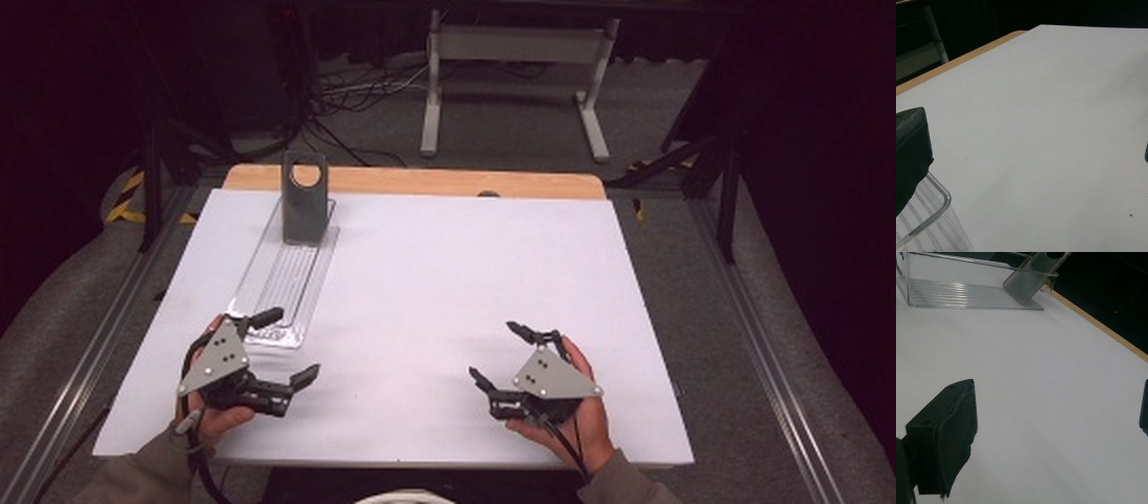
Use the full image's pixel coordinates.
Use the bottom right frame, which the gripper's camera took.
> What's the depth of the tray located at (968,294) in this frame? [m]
0.379
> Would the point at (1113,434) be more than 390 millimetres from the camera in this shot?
no
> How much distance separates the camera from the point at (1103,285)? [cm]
145.2
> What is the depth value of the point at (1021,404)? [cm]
24.0
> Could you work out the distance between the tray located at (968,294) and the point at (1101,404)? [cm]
27.0
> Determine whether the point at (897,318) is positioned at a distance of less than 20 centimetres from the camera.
no
